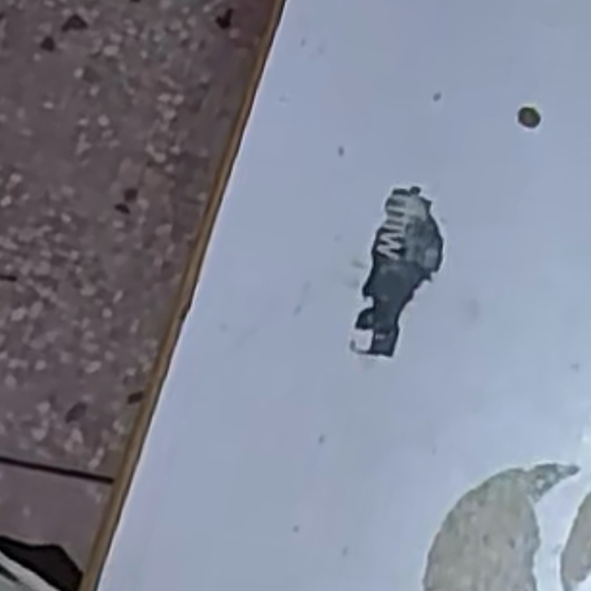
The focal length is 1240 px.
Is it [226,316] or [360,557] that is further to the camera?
[226,316]

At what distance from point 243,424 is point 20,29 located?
114.1cm

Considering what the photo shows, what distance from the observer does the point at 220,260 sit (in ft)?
1.01

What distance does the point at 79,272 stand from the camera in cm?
118.8

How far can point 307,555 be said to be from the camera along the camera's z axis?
10.58 inches

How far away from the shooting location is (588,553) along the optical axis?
26.3 cm

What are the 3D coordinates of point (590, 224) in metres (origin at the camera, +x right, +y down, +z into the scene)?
(0.072, -0.017, 0.299)

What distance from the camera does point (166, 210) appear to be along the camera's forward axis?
1202 millimetres

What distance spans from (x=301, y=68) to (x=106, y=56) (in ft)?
3.34

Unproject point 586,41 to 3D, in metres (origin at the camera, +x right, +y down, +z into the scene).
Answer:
(0.077, -0.067, 0.322)

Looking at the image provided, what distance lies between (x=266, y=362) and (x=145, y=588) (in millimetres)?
55

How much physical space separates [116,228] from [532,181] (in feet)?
3.02

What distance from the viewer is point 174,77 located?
127.9 centimetres

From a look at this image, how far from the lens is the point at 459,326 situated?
0.954ft

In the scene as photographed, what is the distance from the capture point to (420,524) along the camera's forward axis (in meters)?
0.27

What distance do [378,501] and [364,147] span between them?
0.09 metres

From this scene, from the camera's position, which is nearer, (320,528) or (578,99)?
(320,528)

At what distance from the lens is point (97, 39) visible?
1.33m

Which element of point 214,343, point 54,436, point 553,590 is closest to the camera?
point 553,590

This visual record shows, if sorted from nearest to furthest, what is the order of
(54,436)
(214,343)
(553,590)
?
1. (553,590)
2. (214,343)
3. (54,436)

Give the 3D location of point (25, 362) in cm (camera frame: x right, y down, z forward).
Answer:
(-24.1, 5.9, 114.5)

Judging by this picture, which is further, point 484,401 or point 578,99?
point 578,99

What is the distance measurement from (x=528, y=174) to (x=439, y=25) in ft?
0.17
